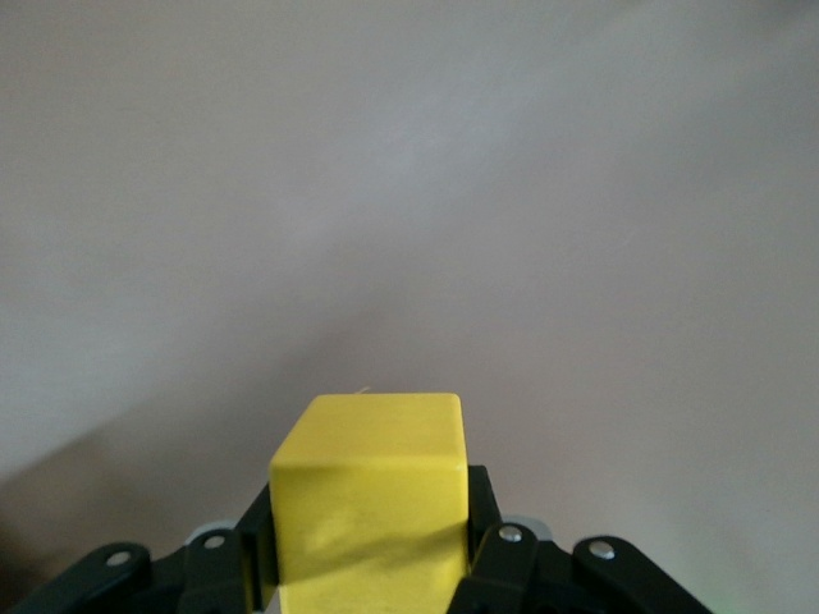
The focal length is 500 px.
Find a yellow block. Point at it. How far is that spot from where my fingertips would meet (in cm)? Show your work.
Where the fingertips would meet: pixel (380, 489), depth ≈ 16.4 cm
Yellow block: pixel (367, 472), depth ≈ 12.1 cm
Ahead = object depth - fingertip depth = 12.1 - 16.4 = -4.3 cm
Right of the fingertips ≈ 0.0 cm
Down from the fingertips ≈ -2.0 cm
Total distance = sqrt(ahead^2 + right^2 + down^2) = sqrt((-4.3)^2 + 0.0^2 + (-2.0)^2) = 4.7 cm
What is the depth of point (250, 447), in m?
0.514
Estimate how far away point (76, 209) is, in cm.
46.1
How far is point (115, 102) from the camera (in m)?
0.444
